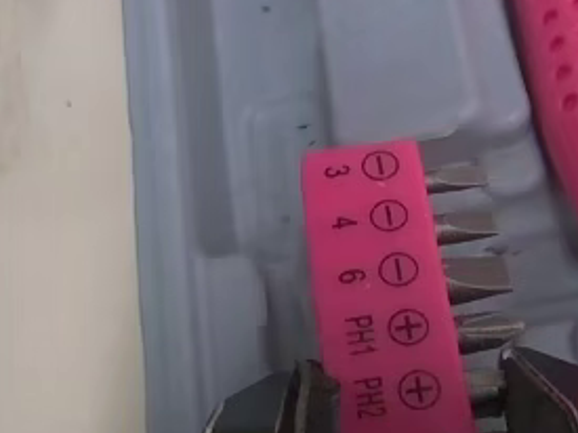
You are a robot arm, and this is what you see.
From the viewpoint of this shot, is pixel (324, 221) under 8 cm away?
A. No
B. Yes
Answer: A
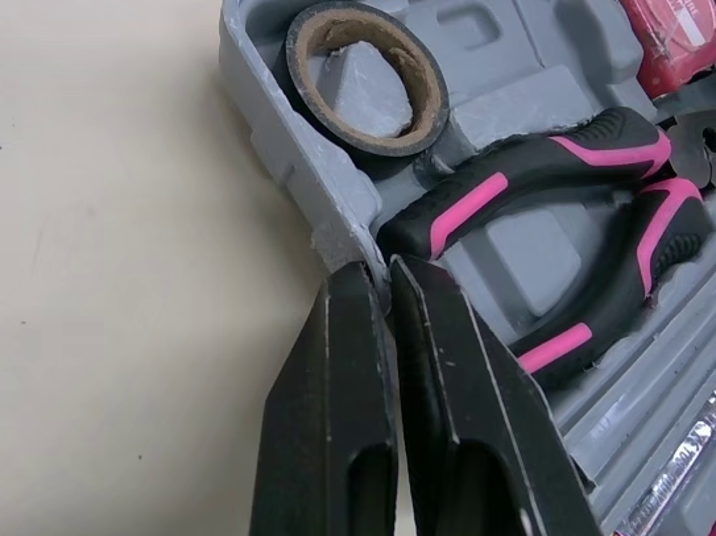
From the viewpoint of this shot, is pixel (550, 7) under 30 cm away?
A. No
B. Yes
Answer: B
